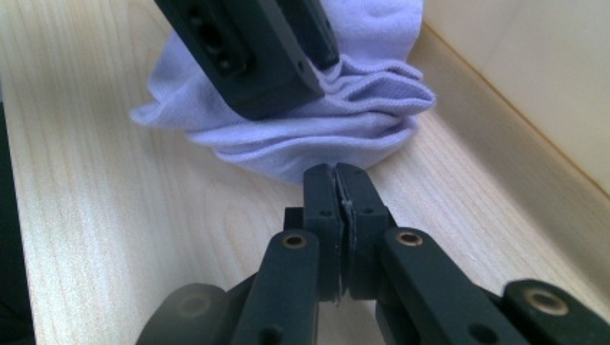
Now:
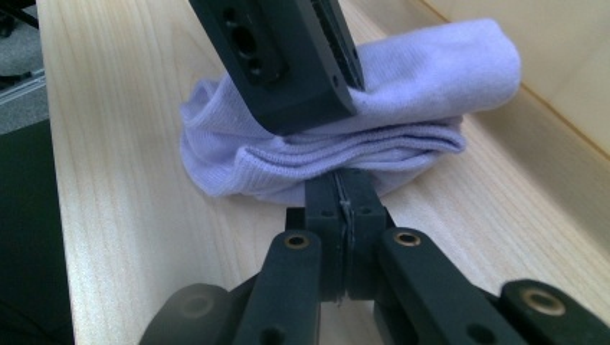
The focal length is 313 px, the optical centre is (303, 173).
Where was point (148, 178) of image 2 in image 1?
[104, 149]
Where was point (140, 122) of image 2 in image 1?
[95, 95]
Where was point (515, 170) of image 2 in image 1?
[449, 135]
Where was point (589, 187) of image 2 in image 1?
[511, 150]
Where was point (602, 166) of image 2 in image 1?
[524, 131]
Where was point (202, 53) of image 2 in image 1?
[158, 27]
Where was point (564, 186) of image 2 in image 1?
[491, 149]
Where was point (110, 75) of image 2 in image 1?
[64, 48]
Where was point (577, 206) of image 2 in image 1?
[500, 167]
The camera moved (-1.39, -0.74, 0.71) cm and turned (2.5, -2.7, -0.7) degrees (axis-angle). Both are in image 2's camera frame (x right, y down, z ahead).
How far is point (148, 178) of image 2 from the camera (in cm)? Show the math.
Match in image 1: (104, 149)
Lens distortion: small
With the camera's turn undone = (104, 149) rotated by (-2.5, 2.7, 0.7) degrees = (125, 161)
Shift in x = 125 − 148 = -23 px
Pixels from centre = 125 − 303 = -178 px
Depth = (focal length × move right − pixels from centre × move ahead) / shift = (313 × (-1.39) − (-178) × 0.71) / (-23) = (-435.07 − (-126.38)) / (-23) = -308.69 / (-23) = 13.4 cm
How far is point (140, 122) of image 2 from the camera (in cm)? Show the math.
Match in image 1: (95, 95)
Lens distortion: small
With the camera's turn undone = (95, 95) rotated by (-2.5, 2.7, 0.7) degrees = (118, 109)
Shift in x = 118 − 140 = -22 px
Pixels from centre = 118 − 303 = -185 px
Depth = (focal length × move right − pixels from centre × move ahead) / shift = (313 × (-1.39) − (-185) × 0.71) / (-22) = (-435.07 − (-131.35)) / (-22) = -303.72 / (-22) = 13.8 cm
